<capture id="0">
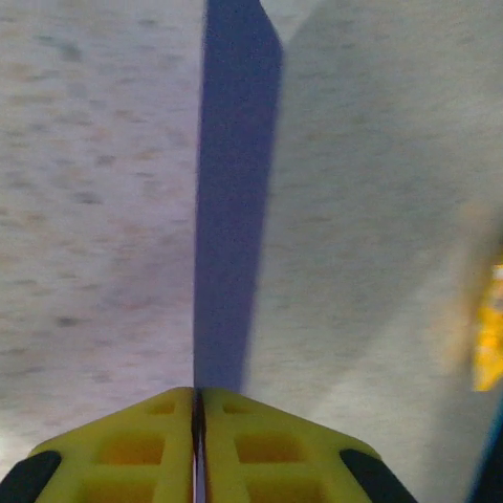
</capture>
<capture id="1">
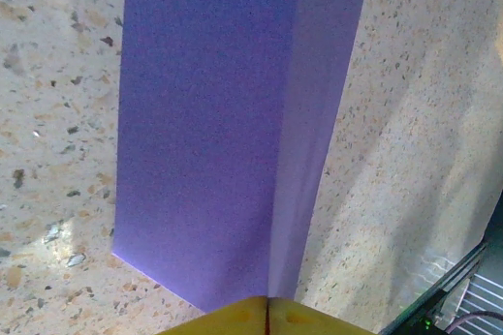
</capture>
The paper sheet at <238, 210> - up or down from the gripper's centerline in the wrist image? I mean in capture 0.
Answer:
up
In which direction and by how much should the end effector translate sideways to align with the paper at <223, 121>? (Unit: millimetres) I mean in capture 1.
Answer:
11 mm left
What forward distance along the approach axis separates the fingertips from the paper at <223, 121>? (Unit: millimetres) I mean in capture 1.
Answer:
approximately 19 mm
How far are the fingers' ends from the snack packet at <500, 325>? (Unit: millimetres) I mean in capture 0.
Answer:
approximately 330 mm
